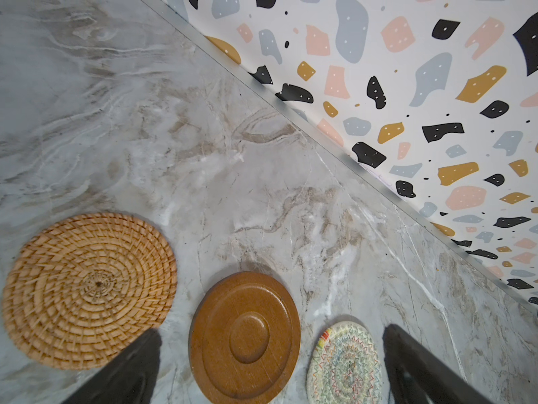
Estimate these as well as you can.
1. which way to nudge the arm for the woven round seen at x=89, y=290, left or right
left
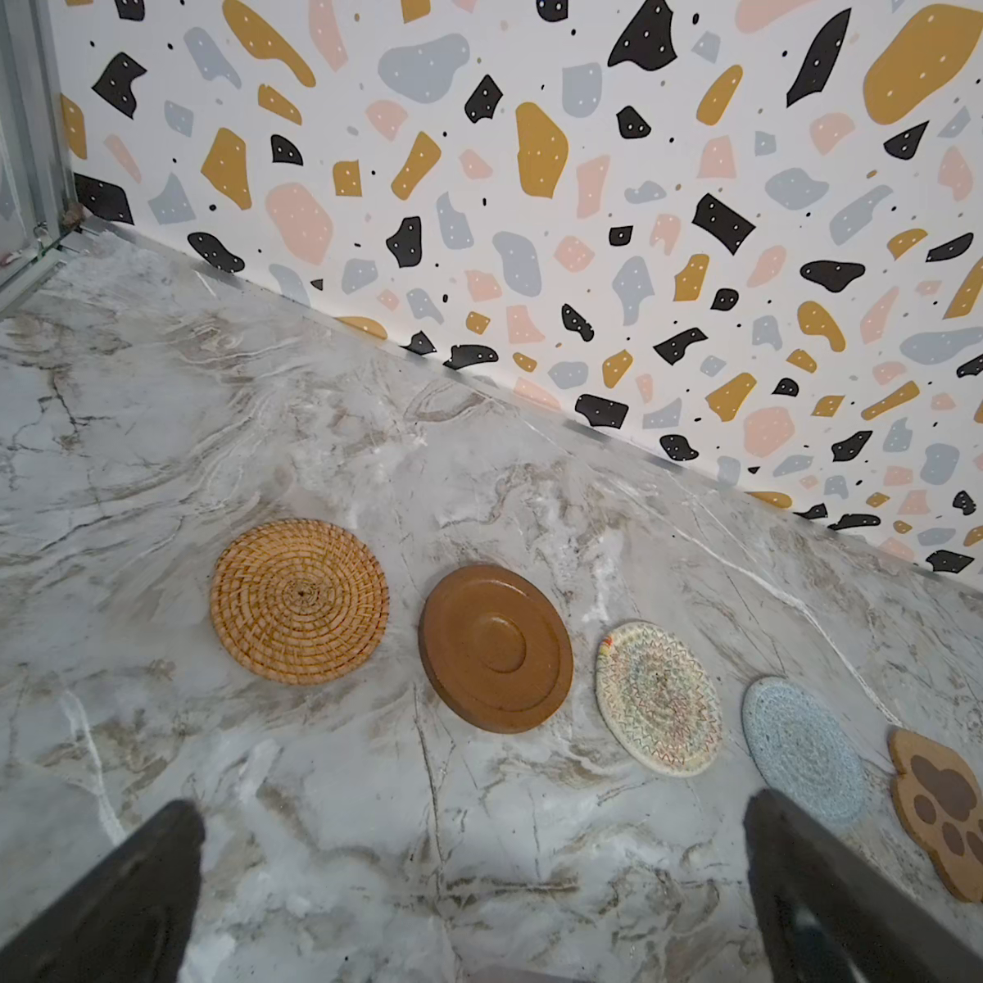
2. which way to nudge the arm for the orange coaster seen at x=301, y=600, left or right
left
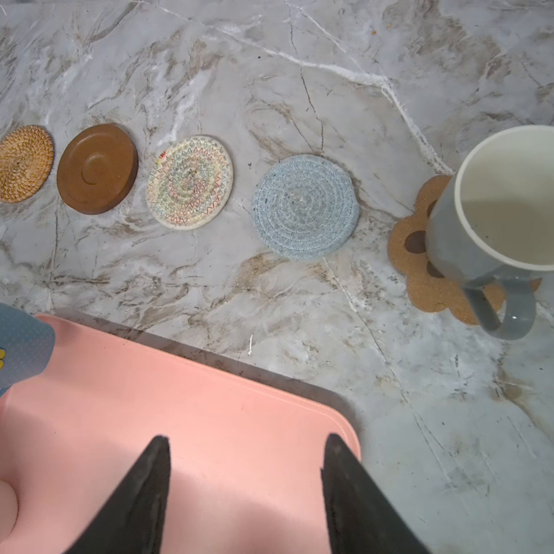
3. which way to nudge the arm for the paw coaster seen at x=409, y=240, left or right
right
